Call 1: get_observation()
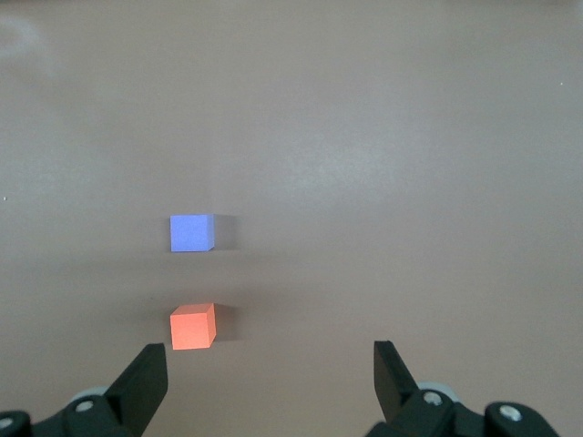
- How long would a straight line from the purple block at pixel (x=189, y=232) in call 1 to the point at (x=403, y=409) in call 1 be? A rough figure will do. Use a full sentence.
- The point at (x=403, y=409) in call 1 lies at a distance from the purple block at pixel (x=189, y=232) in call 1 of about 516 millimetres.
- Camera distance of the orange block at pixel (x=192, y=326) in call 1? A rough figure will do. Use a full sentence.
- The camera sees the orange block at pixel (x=192, y=326) in call 1 at a depth of 590 millimetres.
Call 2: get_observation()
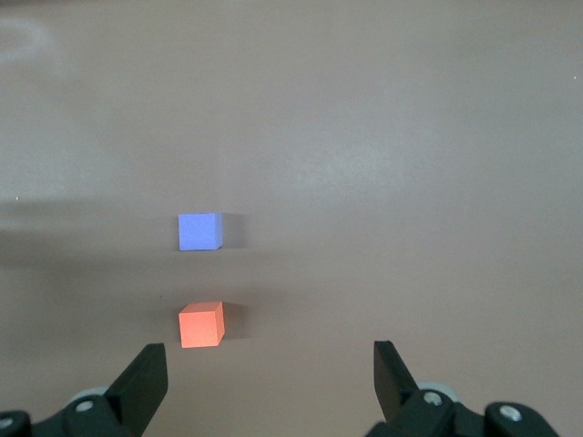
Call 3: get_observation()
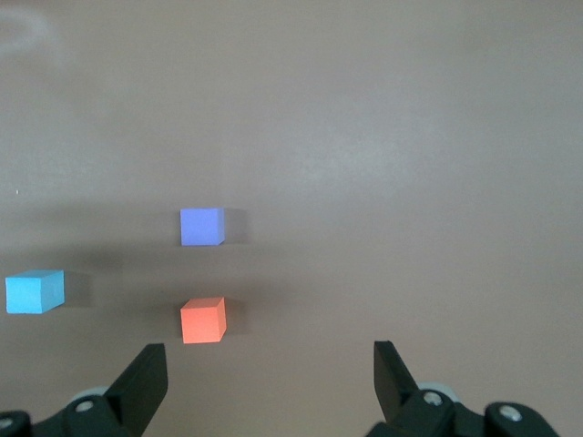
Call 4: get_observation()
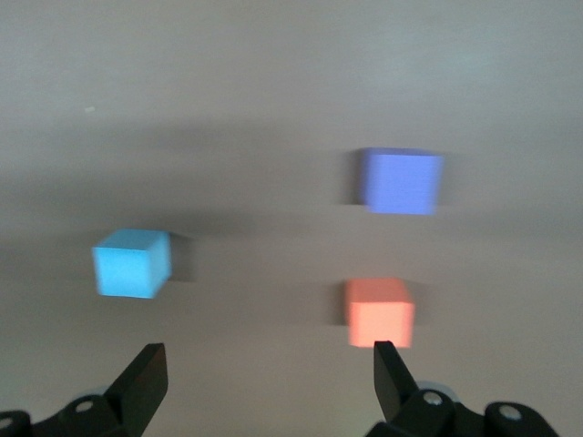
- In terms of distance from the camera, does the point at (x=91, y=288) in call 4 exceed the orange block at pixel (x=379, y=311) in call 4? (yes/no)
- yes
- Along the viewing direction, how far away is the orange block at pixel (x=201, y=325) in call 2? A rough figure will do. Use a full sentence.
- The range from the camera to the orange block at pixel (x=201, y=325) in call 2 is 593 millimetres.
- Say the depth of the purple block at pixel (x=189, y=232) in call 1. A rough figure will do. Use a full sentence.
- The z-distance from the camera to the purple block at pixel (x=189, y=232) in call 1 is 578 millimetres.
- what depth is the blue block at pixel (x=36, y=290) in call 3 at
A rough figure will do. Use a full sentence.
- The camera is separated from the blue block at pixel (x=36, y=290) in call 3 by 584 millimetres.
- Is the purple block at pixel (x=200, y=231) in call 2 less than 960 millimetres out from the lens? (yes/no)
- yes
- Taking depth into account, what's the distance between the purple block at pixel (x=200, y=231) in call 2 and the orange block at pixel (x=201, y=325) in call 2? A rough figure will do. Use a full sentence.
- Measured point to point, the purple block at pixel (x=200, y=231) in call 2 and the orange block at pixel (x=201, y=325) in call 2 are 159 millimetres apart.
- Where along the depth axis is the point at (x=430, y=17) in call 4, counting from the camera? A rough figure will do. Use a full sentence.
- The distance from the camera to the point at (x=430, y=17) in call 4 is 353 millimetres.
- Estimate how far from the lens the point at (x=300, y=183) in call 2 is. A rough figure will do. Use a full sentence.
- The range from the camera to the point at (x=300, y=183) in call 2 is 640 millimetres.
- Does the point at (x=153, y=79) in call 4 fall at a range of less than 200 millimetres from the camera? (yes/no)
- no
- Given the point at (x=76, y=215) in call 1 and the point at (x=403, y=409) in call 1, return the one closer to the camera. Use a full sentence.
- Of the point at (x=403, y=409) in call 1 and the point at (x=76, y=215) in call 1, the one nearer the lens is the point at (x=403, y=409) in call 1.
